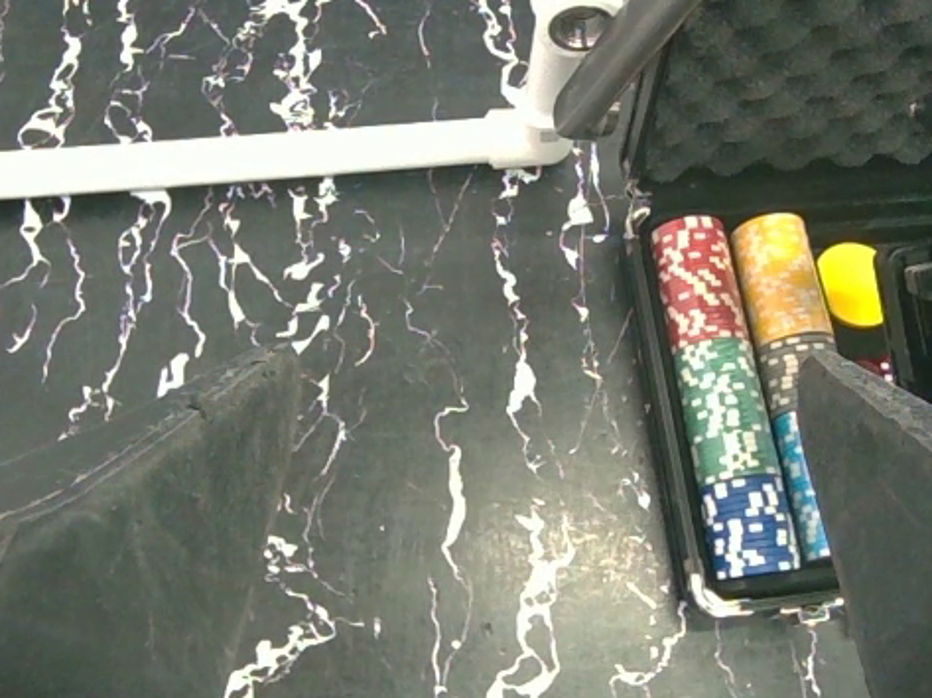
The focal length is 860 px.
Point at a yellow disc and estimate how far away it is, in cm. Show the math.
Position in the image: (848, 259)
Endpoints: (844, 243), (855, 327)
Span in the image = √((855 − 844)² + (327 − 243)²) = 85 px
True span ≈ 4.9 cm
Distance = focal length × true span / span in the image = 860 × 4.9 / 85 = 49.6 cm
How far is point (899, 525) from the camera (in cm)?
10.8
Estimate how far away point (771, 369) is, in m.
0.419
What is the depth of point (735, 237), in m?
0.452
